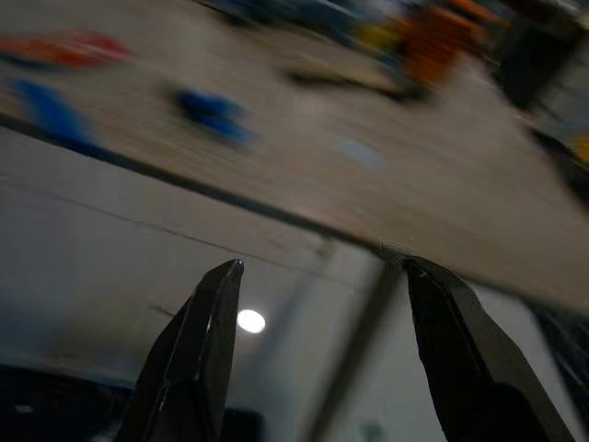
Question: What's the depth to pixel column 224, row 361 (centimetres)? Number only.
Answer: 8.7

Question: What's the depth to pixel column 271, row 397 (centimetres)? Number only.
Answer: 89.6

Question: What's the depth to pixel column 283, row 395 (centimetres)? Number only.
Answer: 91.1

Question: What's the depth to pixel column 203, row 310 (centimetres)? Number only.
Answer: 8.1

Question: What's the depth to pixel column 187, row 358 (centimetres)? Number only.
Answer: 7.0

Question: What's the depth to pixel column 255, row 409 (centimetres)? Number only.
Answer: 86.3

